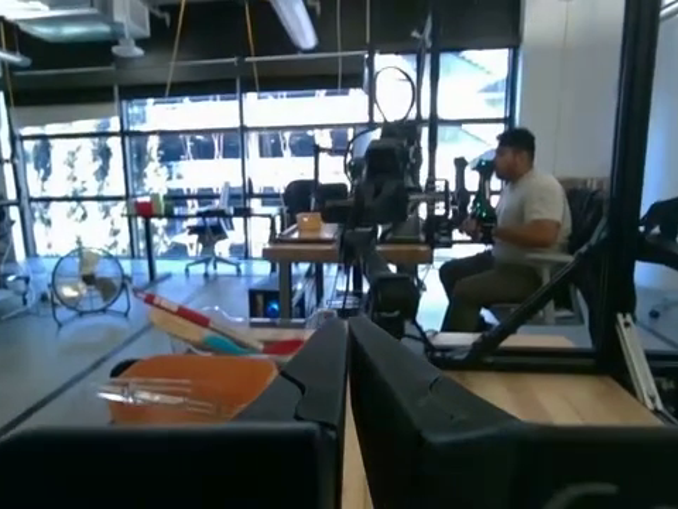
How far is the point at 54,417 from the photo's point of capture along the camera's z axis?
2185 mm

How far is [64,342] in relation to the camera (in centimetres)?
315.6

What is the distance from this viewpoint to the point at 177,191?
466.7 cm

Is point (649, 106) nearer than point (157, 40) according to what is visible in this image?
Yes

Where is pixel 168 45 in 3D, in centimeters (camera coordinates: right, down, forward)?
(-173.7, -212.0, 453.9)

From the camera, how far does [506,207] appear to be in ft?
7.404

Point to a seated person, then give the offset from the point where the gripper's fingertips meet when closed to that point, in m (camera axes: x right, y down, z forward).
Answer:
(523, 212), offset (0.850, -0.213, 2.084)

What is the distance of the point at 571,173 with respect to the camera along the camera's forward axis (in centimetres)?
422.0

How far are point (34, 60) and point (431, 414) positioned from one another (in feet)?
19.551

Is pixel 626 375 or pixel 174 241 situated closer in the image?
pixel 626 375

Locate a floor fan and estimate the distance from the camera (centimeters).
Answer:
(93, 284), 374.8 centimeters

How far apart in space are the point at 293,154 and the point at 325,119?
46.2 centimetres

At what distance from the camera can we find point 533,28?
13.716 feet

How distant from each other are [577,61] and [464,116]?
3.330 ft

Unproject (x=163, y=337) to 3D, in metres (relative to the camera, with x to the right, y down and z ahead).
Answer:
(-1.297, 0.608, 3.270)

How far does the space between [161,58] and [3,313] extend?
2.844m

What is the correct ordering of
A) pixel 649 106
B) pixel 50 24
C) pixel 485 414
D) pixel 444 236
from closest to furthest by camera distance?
pixel 485 414, pixel 649 106, pixel 444 236, pixel 50 24

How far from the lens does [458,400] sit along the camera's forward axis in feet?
0.219

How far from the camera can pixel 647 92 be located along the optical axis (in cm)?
70.8
